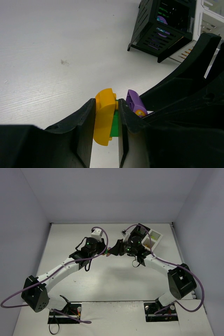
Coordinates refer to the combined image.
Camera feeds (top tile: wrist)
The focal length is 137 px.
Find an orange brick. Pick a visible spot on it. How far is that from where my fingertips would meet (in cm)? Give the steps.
Where the fingertips would meet: pixel (105, 101), depth ≈ 14.9 cm
Orange brick: pixel (104, 120), depth ≈ 14.5 cm
Ahead = object depth - fingertip depth = 14.5 - 14.9 = -0.4 cm
Right of the fingertips ≈ -0.1 cm
Down from the fingertips ≈ 2.0 cm
Total distance = sqrt(ahead^2 + right^2 + down^2) = sqrt((-0.4)^2 + (-0.1)^2 + 2.0^2) = 2.0 cm
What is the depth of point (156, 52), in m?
0.389
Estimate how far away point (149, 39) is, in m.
0.341
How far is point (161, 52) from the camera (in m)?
0.382
